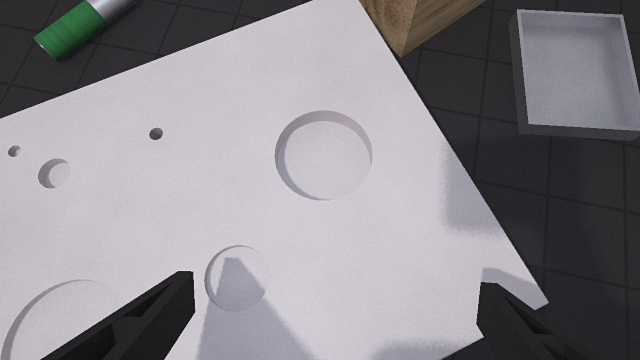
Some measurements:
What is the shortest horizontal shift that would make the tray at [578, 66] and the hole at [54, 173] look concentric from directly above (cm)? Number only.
23
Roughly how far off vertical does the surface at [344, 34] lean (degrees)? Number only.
90
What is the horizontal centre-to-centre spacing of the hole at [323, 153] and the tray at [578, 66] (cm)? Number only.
13
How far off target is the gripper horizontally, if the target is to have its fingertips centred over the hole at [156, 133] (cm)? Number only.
9
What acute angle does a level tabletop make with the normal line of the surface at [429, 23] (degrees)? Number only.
0
